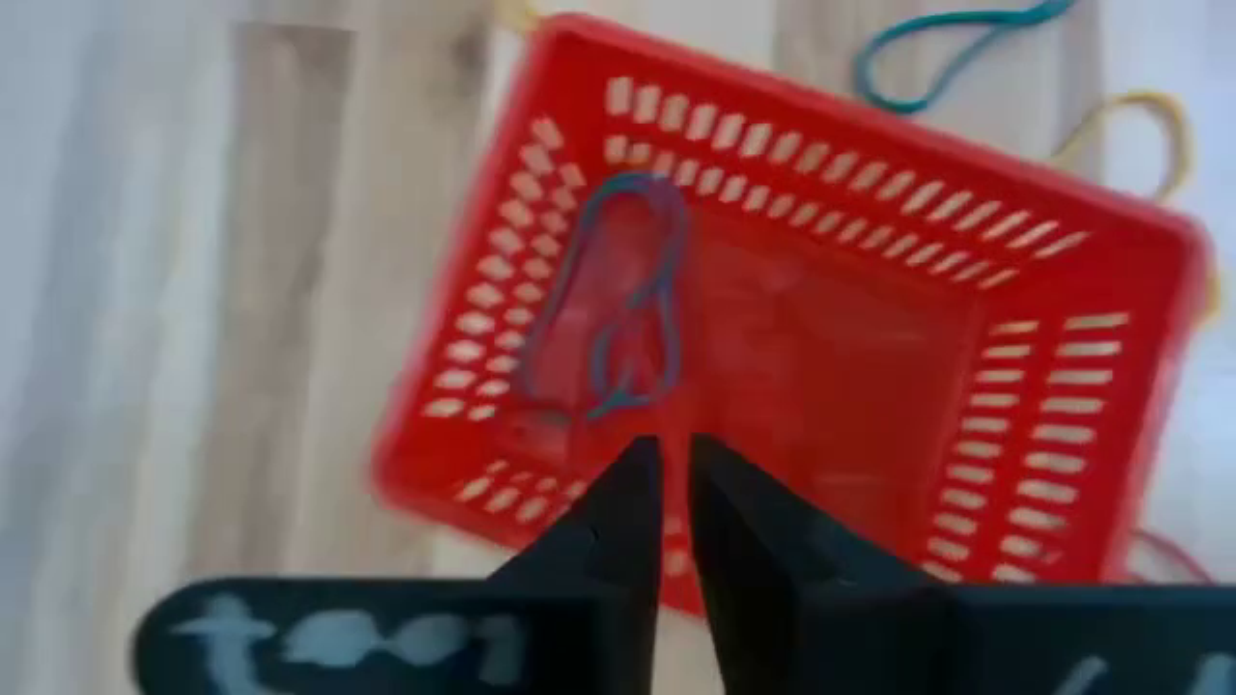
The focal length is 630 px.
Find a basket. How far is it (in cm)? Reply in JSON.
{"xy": [1082, 307], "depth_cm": 15.4}
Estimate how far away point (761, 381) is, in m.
0.187
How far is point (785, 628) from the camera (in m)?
0.062
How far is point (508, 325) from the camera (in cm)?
16.8
